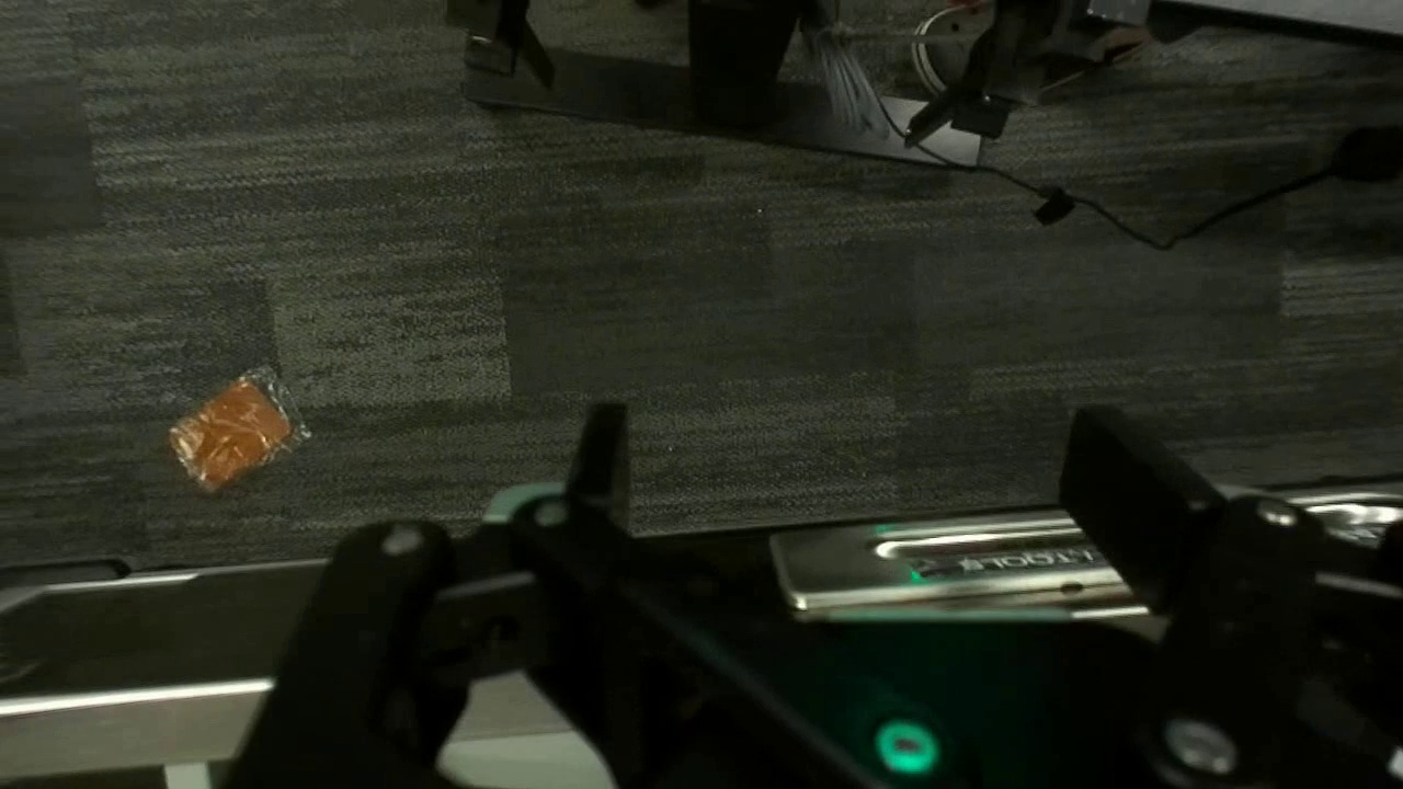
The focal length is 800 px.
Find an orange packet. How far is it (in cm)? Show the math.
Pixel: (232, 431)
Edge pixels: (182, 465), (287, 398)
Size in pixels = sqrt((287 - 182)^2 + (465 - 398)^2) = 125 px
Real size ≈ 18.9 cm
Distance from the camera = focal length * real size / size in pixels = 800 * 18.9 / 125 = 121.0 cm
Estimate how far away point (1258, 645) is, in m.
0.082
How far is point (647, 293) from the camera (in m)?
1.153
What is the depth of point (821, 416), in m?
1.165
